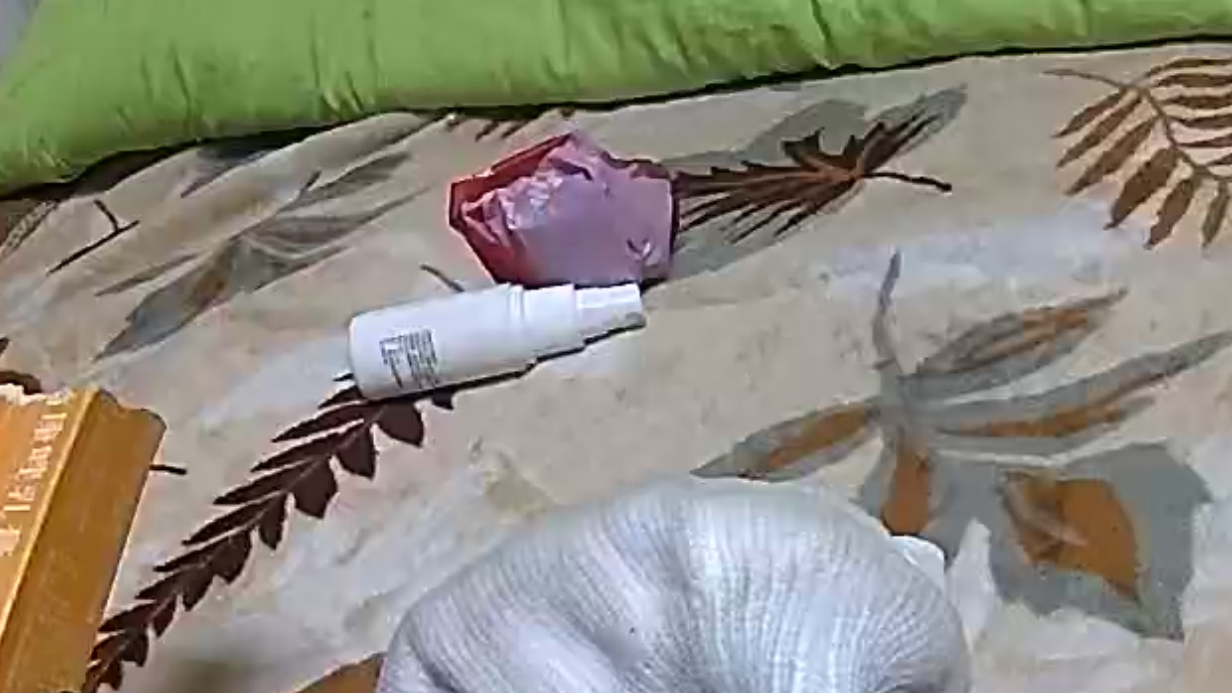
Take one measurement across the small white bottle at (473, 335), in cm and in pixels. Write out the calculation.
Actual span ≈ 9.8 cm
Edge pixels: (350, 361), (640, 300)
Span in the image = √((640 - 350)² + (361 - 300)²) = 296 px
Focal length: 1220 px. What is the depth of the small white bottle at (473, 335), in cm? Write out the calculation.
Distance from the camera = focal length · actual span / span in the image = 1220 · 9.8 / 296 = 40.4 cm
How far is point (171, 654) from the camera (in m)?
0.335
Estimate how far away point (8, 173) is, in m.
0.719
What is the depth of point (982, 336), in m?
0.343
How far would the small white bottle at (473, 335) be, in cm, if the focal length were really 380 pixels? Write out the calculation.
Distance from the camera = focal length · actual span / span in the image = 380 · 9.8 / 296 = 12.6 cm
